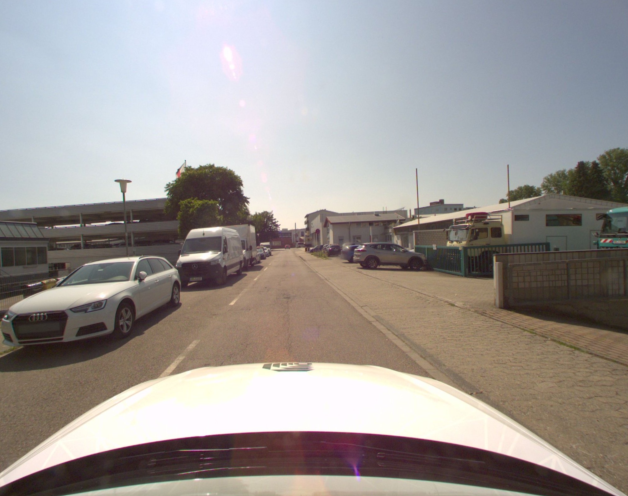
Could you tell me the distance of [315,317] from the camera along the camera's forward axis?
6933 millimetres

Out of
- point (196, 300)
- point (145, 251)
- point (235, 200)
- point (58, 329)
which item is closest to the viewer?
point (58, 329)

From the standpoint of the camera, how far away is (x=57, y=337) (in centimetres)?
422

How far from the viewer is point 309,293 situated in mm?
10657

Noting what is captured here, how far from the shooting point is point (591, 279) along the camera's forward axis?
7370 mm

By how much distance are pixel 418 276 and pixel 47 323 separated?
1455 cm

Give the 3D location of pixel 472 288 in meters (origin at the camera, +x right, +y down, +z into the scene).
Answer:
(5.55, 1.43, 11.39)

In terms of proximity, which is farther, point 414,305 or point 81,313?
point 414,305

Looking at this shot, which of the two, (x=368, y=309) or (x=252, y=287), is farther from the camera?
(x=252, y=287)

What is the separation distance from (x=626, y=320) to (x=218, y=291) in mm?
11274

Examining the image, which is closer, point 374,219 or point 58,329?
point 58,329

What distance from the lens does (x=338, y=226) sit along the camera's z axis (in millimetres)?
57751

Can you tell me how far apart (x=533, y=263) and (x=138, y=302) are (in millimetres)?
8534

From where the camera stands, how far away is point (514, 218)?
16.4 metres

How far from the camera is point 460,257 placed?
16.3m

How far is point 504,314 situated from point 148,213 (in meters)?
46.6

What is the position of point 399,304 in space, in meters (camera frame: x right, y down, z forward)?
(2.15, 1.43, 8.09)

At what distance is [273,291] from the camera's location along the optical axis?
1106 centimetres

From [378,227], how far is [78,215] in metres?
48.9

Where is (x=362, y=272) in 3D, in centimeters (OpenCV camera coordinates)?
(249, 129, 1648)

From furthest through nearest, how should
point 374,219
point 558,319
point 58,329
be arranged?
point 374,219 → point 558,319 → point 58,329

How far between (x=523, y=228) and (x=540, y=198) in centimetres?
1414

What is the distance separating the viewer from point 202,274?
11764 mm
